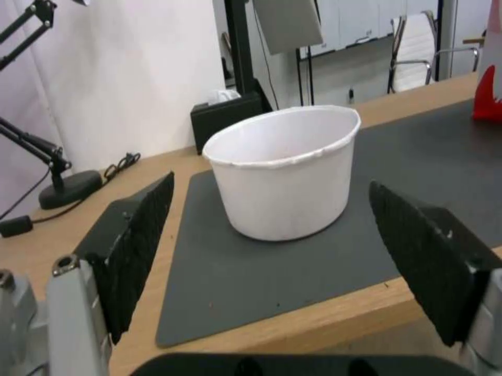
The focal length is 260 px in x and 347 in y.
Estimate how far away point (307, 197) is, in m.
0.297
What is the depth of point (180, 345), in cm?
24.2
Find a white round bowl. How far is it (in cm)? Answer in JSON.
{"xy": [281, 163], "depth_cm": 27.0}
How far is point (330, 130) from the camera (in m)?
0.419
